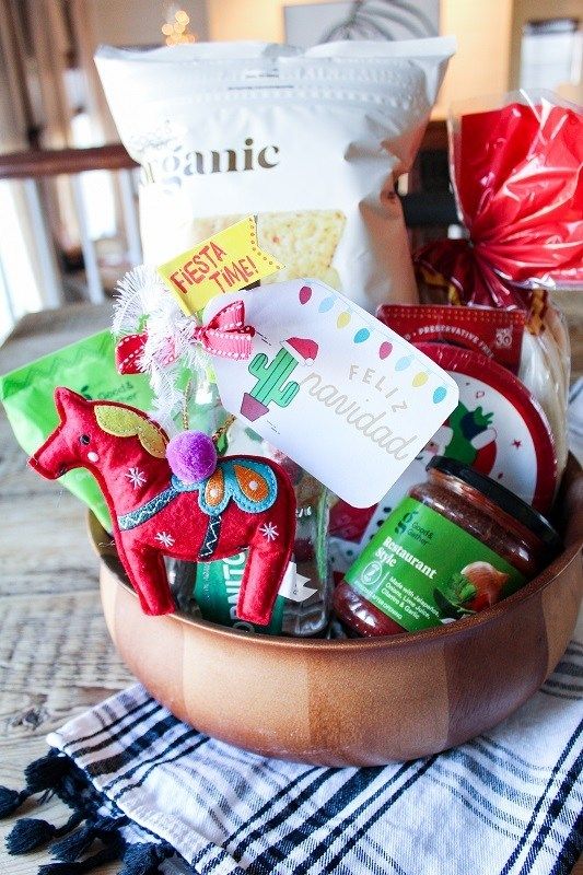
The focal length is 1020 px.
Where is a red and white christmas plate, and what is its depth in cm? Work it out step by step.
Pixel: (470, 440)
Edges: (330, 549), (534, 398)
Apparent size = √((534 - 330)² + (549 - 398)²) = 254 px
True size ≈ 15.9 cm
Distance from the camera = focal length × true size / apparent size = 1020 × 15.9 / 254 = 63.9 cm
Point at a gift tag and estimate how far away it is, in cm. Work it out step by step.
Pixel: (333, 386)
Edges: (214, 299), (418, 452)
Apparent size = √((418 - 214)² + (452 - 299)²) = 255 px
True size ≈ 13.9 cm
Distance from the camera = focal length × true size / apparent size = 1020 × 13.9 / 255 = 55.6 cm
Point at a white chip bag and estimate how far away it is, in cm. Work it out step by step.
Pixel: (280, 149)
Edges: (113, 113), (398, 175)
Apparent size = √((398 - 113)² + (175 - 113)²) = 292 px
True size ≈ 18.7 cm
Distance from the camera = focal length × true size / apparent size = 1020 × 18.7 / 292 = 65.3 cm
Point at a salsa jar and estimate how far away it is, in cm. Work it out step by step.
Pixel: (443, 555)
Edges: (336, 614), (528, 506)
Apparent size = √((528 - 336)² + (614 - 506)²) = 220 px
True size ≈ 11.9 cm
Distance from the camera = focal length × true size / apparent size = 1020 × 11.9 / 220 = 55.2 cm
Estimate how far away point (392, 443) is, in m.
0.55
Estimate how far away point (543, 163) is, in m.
0.66
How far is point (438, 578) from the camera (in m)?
0.55
